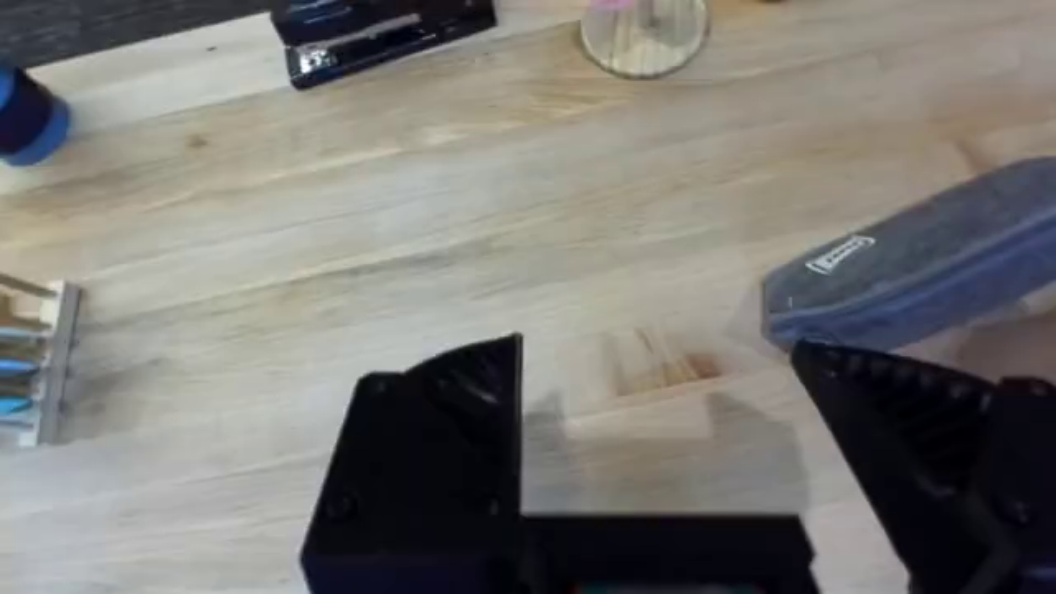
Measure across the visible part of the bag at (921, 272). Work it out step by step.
Actual span ≈ 7.5 cm
Edges: (896, 214), (945, 328)
Apparent span = √((945 - 896)² + (328 - 214)²) = 124 px
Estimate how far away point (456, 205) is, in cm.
47.4
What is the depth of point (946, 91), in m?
0.452
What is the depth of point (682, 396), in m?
0.409
